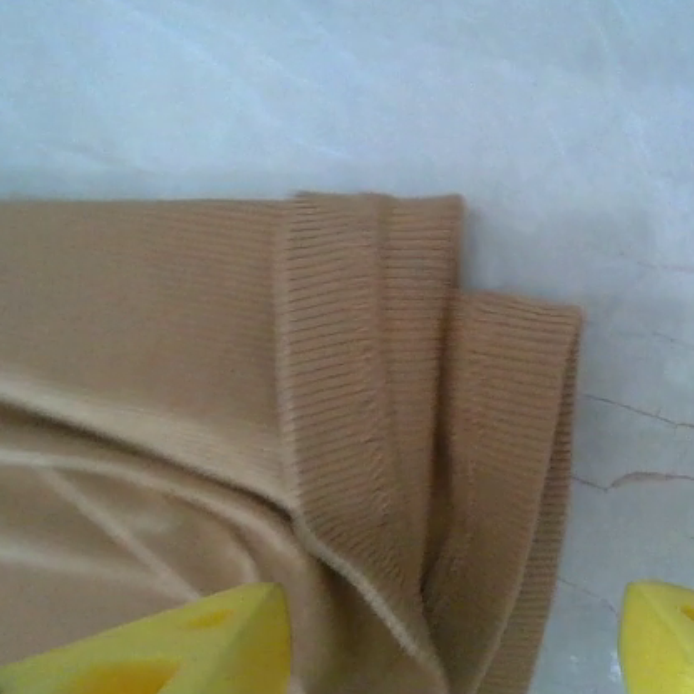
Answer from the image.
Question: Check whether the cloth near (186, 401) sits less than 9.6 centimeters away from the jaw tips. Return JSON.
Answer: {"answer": true}

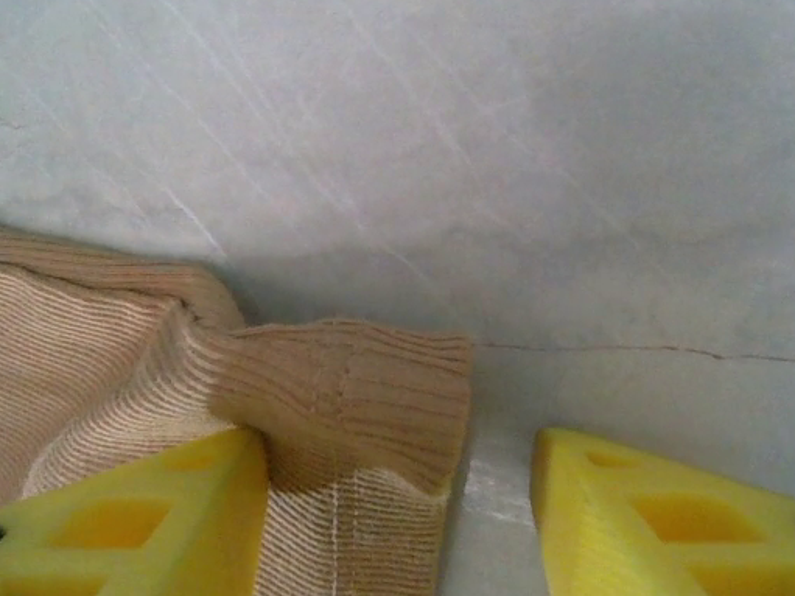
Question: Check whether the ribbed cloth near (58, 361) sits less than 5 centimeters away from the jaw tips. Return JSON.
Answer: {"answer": false}

